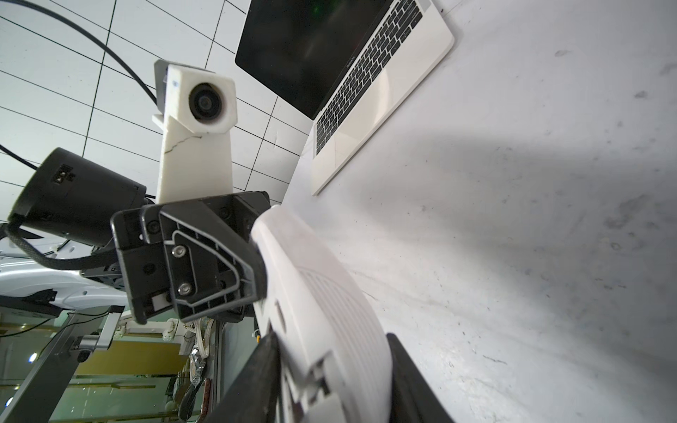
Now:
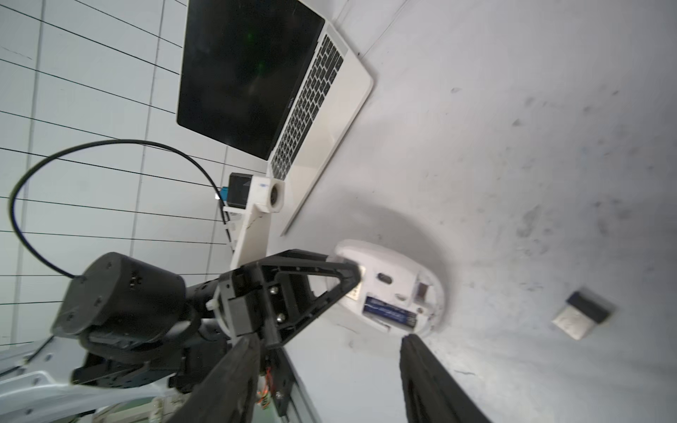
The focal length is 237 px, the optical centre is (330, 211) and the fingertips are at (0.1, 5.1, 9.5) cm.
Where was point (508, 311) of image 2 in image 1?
[569, 305]
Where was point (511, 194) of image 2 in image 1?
[609, 177]
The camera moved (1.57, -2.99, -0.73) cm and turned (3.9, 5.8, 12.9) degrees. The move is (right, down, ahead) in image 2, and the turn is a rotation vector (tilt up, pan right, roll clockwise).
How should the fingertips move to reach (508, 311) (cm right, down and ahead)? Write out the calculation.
In image 1: (569, 305)
Lens distortion: small
Corrected for the turn = (569, 305) rotated by (-3.9, -5.8, -12.9) degrees = (544, 264)
Shift in y = 264 - 311 = -47 px
Pixels from centre = 264 - 211 = 53 px
Depth = (focal length * move down - pixels from centre * move ahead) / shift = (237 * (-2.99) - 53 * (-0.73)) / (-47) = (-708.63 - (-38.69)) / (-47) = -669.94 / (-47) = 14.3 cm
Right of the camera ~ 10.8 cm
Down from the camera ~ 5.6 cm
Offset = (right, down, depth) - fingertips = (10.8, 5.6, 14.3) - (0.1, 5.1, 9.5) = (10.7, 0.5, 4.8) cm
If I closed now, would that point be between the fingertips? no
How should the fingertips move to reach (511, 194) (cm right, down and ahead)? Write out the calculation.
In image 1: (609, 177)
Lens distortion: small
Corrected for the turn = (609, 177) rotated by (-3.9, -5.8, -12.9) degrees = (544, 144)
Shift in y = 144 - 194 = -50 px
Pixels from centre = 144 - 211 = -67 px
Depth = (focal length * move down - pixels from centre * move ahead) / shift = (237 * (-2.99) - (-67) * (-0.73)) / (-50) = (-708.63 - 48.91) / (-50) = -757.54 / (-50) = 15.2 cm
Right of the camera = (x - centre x) * depth / focal length = (511 - 330) * 15.2 / 237 = 11.6 cm
Down from the camera = (y - centre y) * depth / focal length = (194 - 211) * 15.2 / 237 = -1.1 cm
Offset = (right, down, depth) - fingertips = (11.6, -1.1, 15.2) - (0.1, 5.1, 9.5) = (11.5, -6.2, 5.7) cm
If I closed now, would that point be between the fingertips? no
